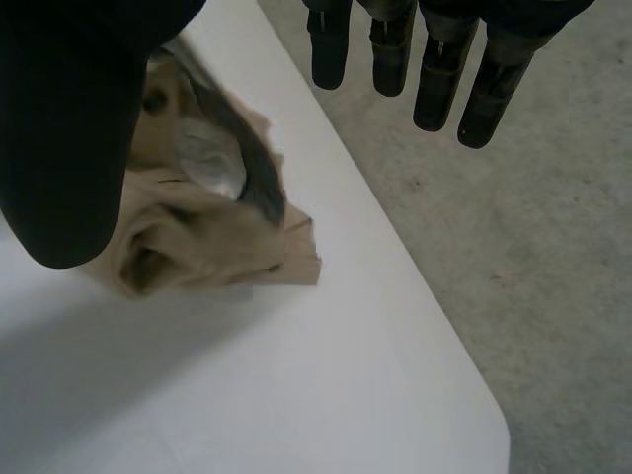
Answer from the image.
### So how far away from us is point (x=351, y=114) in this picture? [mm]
712 mm

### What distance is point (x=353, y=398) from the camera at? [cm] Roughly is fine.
38 cm

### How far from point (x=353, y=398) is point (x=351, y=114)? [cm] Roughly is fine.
51 cm

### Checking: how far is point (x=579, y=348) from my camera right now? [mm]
592 mm

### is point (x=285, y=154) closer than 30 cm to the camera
no

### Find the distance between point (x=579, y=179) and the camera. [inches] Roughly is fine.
22 in

